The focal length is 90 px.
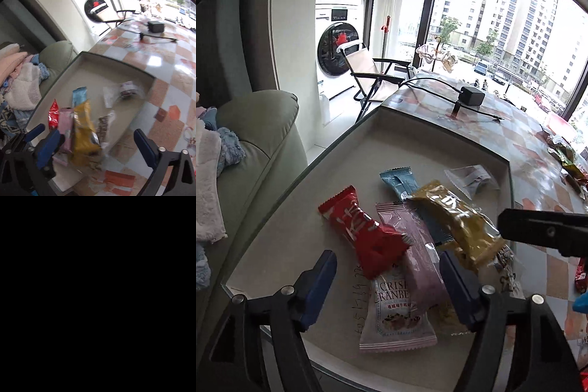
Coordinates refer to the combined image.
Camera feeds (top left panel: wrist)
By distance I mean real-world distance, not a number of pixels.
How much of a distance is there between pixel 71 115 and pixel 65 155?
8.3 centimetres

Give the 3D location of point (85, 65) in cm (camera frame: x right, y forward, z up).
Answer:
(-3.6, 25.8, 9.6)

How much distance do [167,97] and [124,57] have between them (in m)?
0.149

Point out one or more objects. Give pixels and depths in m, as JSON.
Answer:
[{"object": "tray", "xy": [110, 72], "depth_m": 0.216}, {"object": "blurred gold packet", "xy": [83, 129], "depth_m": 0.142}]

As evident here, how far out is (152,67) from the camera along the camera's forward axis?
18.9 cm

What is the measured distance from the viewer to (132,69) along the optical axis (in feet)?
0.567

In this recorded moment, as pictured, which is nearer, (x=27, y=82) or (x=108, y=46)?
(x=108, y=46)

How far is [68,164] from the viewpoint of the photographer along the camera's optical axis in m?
0.146

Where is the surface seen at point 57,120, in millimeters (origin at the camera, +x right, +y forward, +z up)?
(-83, 176, -45)

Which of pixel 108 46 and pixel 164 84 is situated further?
pixel 108 46

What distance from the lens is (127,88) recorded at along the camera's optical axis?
0.537ft

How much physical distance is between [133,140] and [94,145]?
73 mm

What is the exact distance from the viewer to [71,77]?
0.255m

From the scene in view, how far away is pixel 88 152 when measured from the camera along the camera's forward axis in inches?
4.71

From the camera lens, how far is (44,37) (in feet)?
2.102

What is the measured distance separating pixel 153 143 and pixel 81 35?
1019 mm

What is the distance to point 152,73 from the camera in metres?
0.183

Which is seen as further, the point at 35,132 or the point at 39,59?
the point at 39,59
